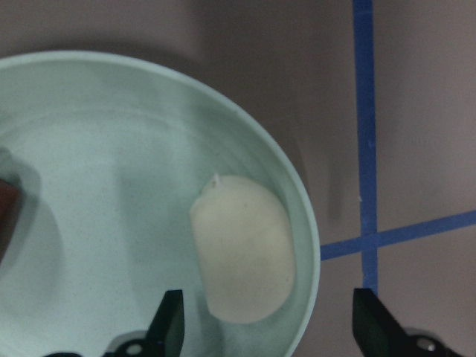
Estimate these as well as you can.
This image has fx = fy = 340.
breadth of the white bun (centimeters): 4.4
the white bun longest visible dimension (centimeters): 6.6
